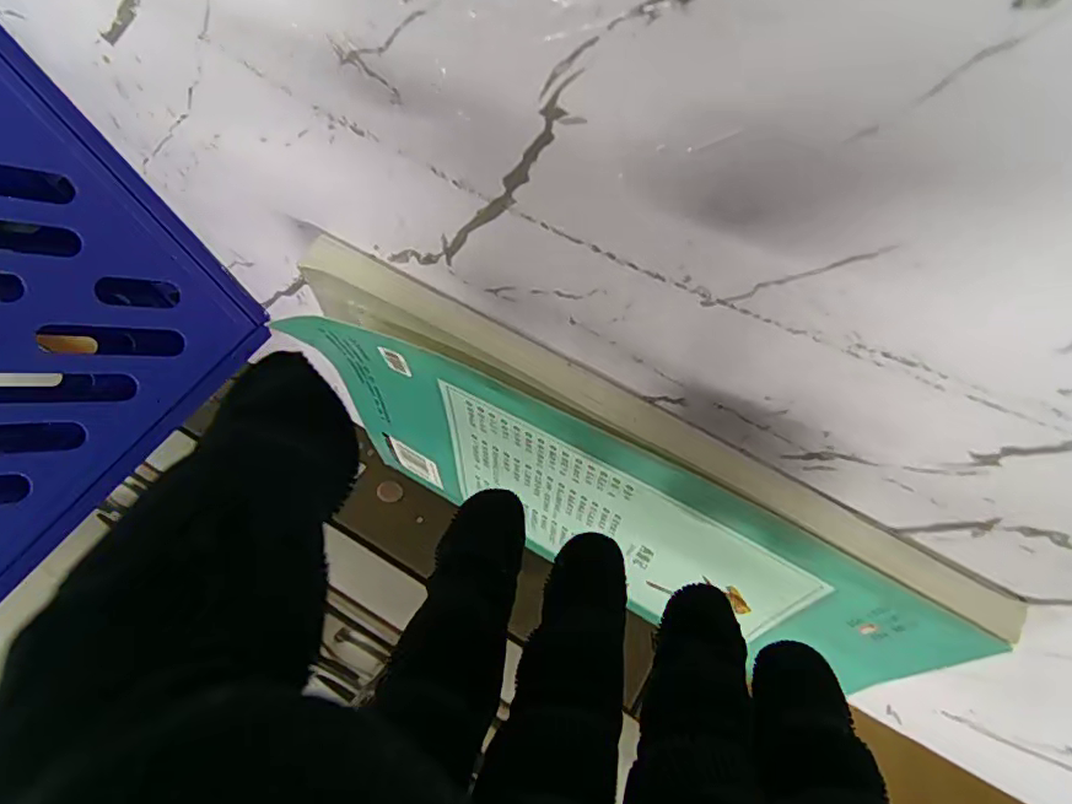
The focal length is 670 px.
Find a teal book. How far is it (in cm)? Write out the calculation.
Pixel: (466, 431)
Endpoints: (343, 377), (915, 673)
Apparent size = sqrt((915 - 343)^2 + (673 - 377)^2) = 644 px
Physical size ≈ 20.6 cm
Depth = focal length * physical size / apparent size = 670 * 20.6 / 644 = 21.4 cm
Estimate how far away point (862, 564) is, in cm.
16.2
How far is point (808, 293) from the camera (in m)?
0.119
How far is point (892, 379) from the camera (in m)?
0.124
